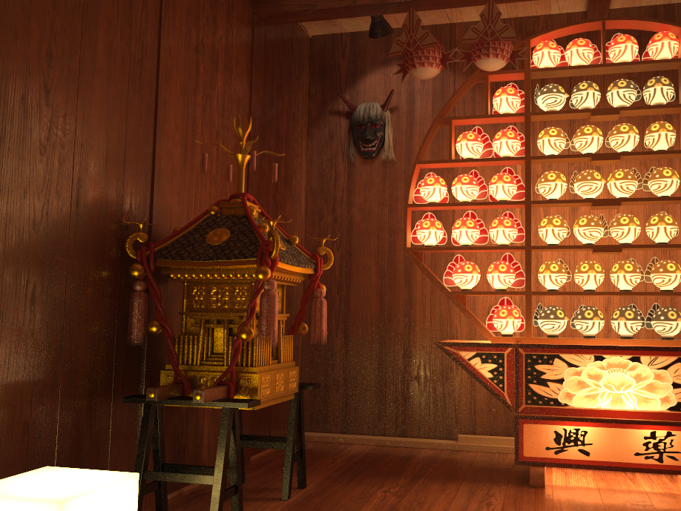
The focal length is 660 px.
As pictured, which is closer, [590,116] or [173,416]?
[173,416]

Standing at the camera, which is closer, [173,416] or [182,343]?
[182,343]

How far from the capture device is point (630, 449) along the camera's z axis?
9.04 feet

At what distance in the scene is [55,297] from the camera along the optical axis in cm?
211

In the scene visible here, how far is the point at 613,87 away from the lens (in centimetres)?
304

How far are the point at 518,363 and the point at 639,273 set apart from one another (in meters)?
0.71

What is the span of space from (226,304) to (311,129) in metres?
2.03

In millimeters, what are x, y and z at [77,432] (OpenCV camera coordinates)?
(-843, 572, 2193)

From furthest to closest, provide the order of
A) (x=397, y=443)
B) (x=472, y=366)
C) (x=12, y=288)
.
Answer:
(x=397, y=443)
(x=472, y=366)
(x=12, y=288)

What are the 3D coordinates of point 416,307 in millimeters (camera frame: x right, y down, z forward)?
(452, 309, 3869)

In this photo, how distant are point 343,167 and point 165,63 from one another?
5.27 feet

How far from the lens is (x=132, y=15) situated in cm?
249

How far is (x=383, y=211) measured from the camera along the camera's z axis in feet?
13.1

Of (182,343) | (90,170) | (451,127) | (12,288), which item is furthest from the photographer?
(451,127)

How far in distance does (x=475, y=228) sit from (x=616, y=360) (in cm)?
91

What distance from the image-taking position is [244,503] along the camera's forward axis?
259 cm

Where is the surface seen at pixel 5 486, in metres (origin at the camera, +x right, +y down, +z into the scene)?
(-0.79, 0.55, 1.62)

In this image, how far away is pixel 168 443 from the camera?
268 cm

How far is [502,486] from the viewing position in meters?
2.82

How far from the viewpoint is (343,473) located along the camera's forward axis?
10.1 ft

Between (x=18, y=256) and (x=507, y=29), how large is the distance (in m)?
2.19

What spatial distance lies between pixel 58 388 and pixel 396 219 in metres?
2.29
